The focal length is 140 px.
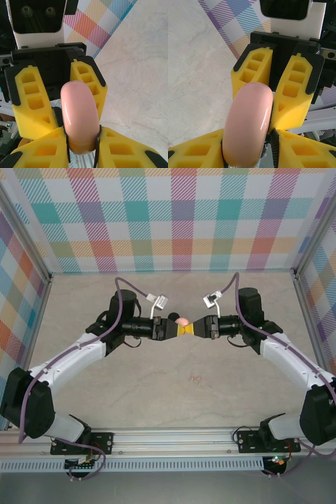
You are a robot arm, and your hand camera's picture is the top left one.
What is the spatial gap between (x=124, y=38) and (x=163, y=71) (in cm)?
26.4

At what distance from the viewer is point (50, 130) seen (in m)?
0.092

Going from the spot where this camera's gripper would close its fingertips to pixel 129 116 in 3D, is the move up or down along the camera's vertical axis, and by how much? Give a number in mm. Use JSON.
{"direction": "down", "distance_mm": 55}

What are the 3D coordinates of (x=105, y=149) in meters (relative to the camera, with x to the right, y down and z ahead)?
(0.010, 0.030, 0.063)

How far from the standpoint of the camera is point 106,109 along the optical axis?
47.7 centimetres

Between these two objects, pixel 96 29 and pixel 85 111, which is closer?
pixel 85 111

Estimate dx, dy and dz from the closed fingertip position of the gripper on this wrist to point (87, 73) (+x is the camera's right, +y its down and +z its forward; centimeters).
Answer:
(0.4, -4.6, 4.1)

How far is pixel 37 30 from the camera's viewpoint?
0.134 meters

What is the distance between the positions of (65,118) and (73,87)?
0.020 m

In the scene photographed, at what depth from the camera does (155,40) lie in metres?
0.430

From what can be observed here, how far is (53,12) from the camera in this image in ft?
0.396

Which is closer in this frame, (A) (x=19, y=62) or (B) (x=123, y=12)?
(A) (x=19, y=62)

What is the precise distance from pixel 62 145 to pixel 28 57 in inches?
3.92

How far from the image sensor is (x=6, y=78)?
110mm

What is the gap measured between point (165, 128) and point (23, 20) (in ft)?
1.080

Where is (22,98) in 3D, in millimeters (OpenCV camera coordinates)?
(-46, 11, 101)

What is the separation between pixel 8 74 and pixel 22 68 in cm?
1.4

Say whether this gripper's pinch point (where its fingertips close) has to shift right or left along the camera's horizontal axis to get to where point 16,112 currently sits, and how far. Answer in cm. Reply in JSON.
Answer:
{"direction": "left", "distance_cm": 4.6}

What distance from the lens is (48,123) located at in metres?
0.094

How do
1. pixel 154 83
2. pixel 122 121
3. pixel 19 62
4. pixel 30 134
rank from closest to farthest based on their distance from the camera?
pixel 30 134
pixel 19 62
pixel 154 83
pixel 122 121

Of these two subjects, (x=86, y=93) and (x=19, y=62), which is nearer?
(x=86, y=93)

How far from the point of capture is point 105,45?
67.7 centimetres

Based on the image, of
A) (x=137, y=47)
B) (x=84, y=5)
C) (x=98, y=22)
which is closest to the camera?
(x=137, y=47)

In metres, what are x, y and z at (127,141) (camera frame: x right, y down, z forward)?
(0.022, 0.029, 0.071)

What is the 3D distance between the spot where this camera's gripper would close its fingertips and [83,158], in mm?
426

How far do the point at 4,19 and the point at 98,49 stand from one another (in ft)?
2.068

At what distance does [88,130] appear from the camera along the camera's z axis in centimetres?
7.4
